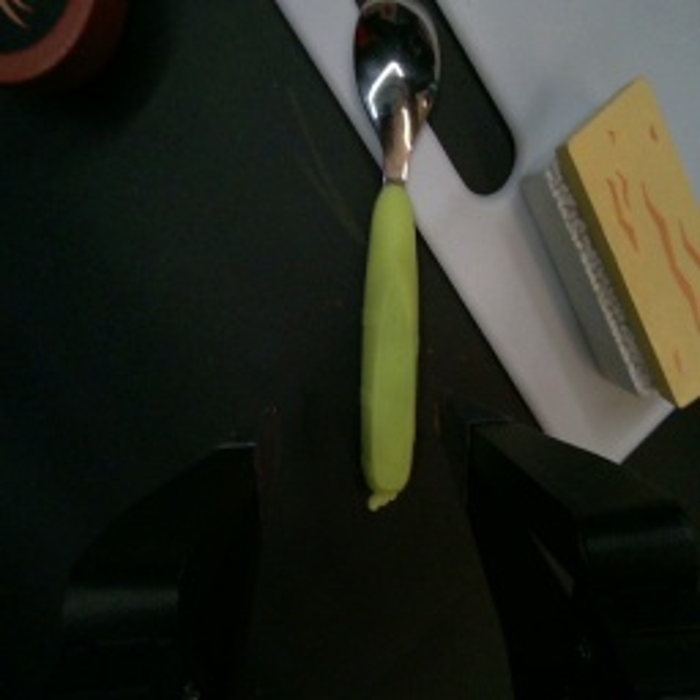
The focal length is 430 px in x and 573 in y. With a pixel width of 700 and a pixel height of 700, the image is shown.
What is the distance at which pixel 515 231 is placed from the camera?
0.535 feet

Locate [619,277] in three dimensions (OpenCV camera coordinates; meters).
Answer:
(0.086, -0.018, 0.136)

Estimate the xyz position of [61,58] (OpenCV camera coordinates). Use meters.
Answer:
(-0.089, -0.068, 0.130)

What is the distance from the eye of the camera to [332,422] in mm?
175

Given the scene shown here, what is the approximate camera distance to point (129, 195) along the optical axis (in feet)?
0.539

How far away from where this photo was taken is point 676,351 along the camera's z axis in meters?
0.136

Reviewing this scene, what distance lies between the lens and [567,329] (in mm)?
168

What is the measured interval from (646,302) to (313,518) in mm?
135

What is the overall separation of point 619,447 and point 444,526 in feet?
0.246

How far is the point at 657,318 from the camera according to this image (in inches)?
5.30

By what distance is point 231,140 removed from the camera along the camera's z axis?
161 millimetres

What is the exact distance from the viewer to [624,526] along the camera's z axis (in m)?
0.073

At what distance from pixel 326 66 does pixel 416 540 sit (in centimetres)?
14.5

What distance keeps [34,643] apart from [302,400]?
0.148 meters

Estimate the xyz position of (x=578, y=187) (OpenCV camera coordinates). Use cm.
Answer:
(7.1, -3.9, 13.4)

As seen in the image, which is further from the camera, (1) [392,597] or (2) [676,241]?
(1) [392,597]

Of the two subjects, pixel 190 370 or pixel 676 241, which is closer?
pixel 676 241

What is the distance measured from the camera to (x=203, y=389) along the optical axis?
173mm

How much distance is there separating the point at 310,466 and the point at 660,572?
126mm

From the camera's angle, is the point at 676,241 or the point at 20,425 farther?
the point at 20,425
